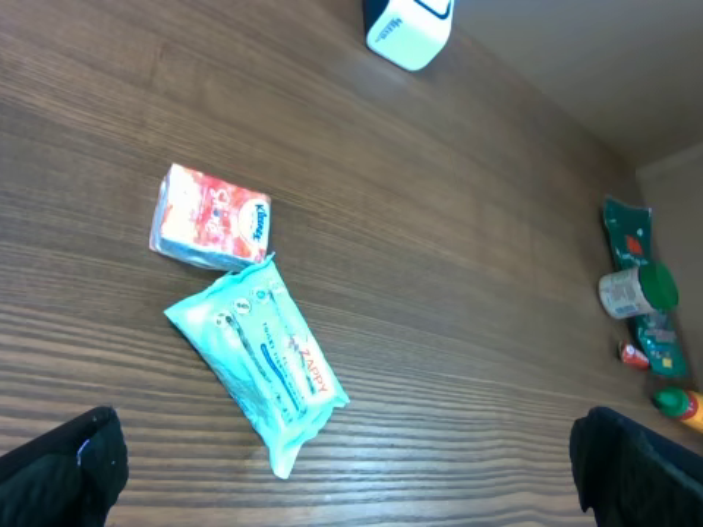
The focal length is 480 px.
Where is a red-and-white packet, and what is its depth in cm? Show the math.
Position in the image: (210, 233)
Opposite edges: (156, 204), (267, 242)
Size in the image = sqrt((267 - 156)**2 + (242 - 204)**2) = 117 px
Real size ~ 7.3 cm
Depth = focal length * real size / size in the image = 480 * 7.3 / 117 = 29.9 cm
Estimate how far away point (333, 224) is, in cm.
40.8
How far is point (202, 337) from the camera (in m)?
0.28
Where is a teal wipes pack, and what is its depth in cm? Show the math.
Position in the image: (239, 321)
Opposite edges: (216, 281), (318, 431)
Size in the image = sqrt((318 - 216)**2 + (431 - 281)**2) = 181 px
Real size ~ 11.7 cm
Depth = focal length * real size / size in the image = 480 * 11.7 / 181 = 31.0 cm
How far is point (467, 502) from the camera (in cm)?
40.3
